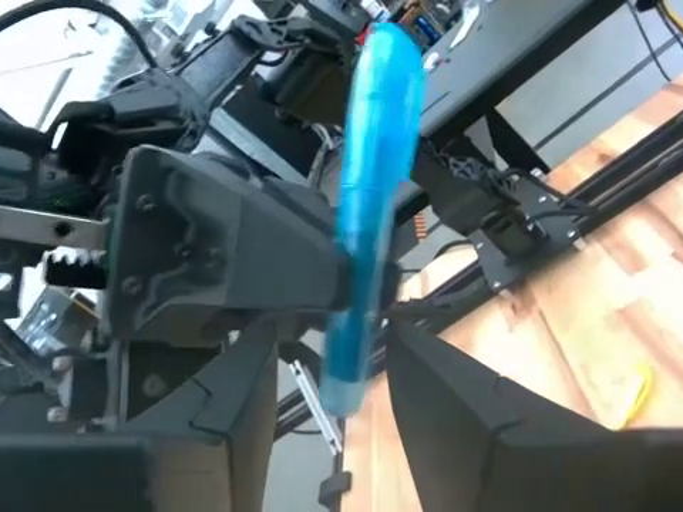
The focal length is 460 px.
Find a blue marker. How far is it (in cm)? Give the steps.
Pixel: (386, 94)
Endpoints: (337, 415), (398, 27)
Size in the image = √((398 − 337)² + (415 − 27)²) = 393 px
Real size ≈ 8.6 cm
Depth = focal length × real size / size in the image = 460 × 8.6 / 393 = 10.1 cm
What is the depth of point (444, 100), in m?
0.88
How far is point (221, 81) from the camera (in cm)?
33.2
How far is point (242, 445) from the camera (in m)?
0.06
